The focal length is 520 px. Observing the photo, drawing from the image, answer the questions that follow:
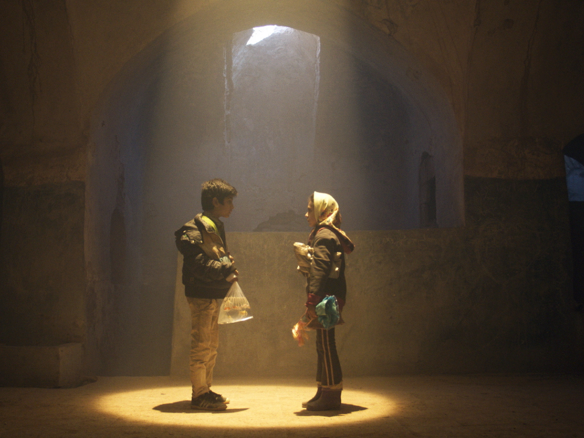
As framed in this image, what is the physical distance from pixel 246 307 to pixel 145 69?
14.5 feet

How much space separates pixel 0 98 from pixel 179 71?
4481mm

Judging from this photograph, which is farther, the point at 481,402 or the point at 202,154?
the point at 202,154

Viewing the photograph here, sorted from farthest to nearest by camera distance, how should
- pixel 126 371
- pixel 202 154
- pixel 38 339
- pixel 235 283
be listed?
pixel 202 154 > pixel 126 371 > pixel 38 339 > pixel 235 283

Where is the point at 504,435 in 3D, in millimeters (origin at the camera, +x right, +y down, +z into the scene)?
(1275, 1303, 3229)

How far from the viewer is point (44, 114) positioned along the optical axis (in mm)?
6269

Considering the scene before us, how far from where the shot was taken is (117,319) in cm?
773

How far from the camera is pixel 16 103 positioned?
6328mm

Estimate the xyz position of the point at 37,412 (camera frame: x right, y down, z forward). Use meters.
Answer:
(-2.03, 1.54, 4.05)

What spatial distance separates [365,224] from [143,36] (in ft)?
19.1

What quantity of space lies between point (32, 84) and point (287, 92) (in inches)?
259

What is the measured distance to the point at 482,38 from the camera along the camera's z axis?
6334mm

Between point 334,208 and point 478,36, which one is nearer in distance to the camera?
point 334,208

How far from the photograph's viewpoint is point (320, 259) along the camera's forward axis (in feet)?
12.8

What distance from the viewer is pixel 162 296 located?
32.3ft

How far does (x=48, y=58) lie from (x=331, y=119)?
19.8ft

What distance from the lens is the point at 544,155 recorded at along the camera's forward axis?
657 cm

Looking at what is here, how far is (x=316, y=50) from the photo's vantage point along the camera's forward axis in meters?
11.7

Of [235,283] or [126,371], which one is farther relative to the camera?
[126,371]

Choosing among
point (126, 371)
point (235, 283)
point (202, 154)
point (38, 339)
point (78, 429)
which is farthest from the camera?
point (202, 154)

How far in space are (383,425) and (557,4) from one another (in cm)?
546

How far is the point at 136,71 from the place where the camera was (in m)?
6.92

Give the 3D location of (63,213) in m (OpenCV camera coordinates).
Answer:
(-2.74, -0.06, 6.12)
